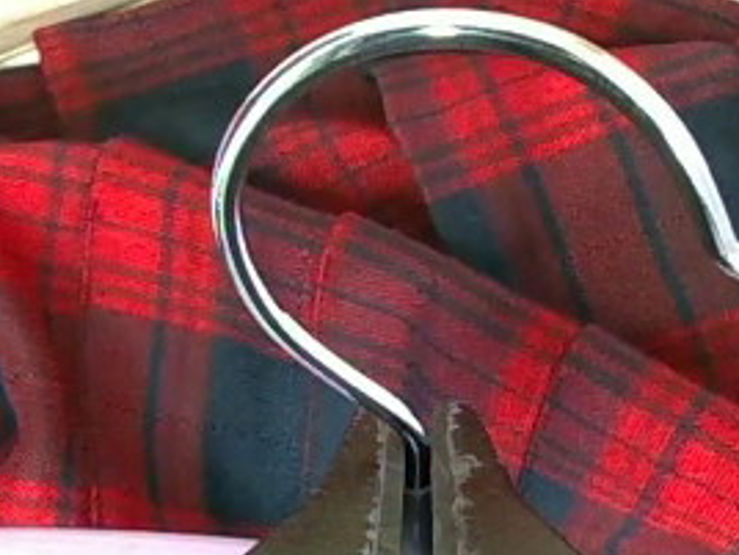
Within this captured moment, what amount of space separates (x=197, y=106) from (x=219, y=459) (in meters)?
0.093

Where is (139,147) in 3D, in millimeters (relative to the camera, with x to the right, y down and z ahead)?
(-49, -28, 240)

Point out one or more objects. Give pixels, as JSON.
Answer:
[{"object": "silver hook", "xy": [348, 40]}]

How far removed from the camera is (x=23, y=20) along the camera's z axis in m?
0.288

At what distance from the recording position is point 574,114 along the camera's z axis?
0.229m

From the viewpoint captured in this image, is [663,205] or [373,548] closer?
[373,548]

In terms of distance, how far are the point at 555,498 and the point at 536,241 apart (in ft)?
0.188

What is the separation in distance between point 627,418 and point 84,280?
0.120m

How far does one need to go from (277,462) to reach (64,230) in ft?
0.223

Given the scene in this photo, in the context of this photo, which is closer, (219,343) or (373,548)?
(373,548)

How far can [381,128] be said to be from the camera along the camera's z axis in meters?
0.243

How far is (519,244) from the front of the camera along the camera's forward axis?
0.231 metres

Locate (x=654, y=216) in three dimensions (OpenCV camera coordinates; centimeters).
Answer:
(6.0, -1.3, 22.8)

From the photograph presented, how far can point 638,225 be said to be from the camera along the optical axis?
0.229 meters

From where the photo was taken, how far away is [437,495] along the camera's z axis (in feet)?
0.373

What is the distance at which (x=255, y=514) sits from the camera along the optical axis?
9.32 inches

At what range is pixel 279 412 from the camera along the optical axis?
9.22 inches
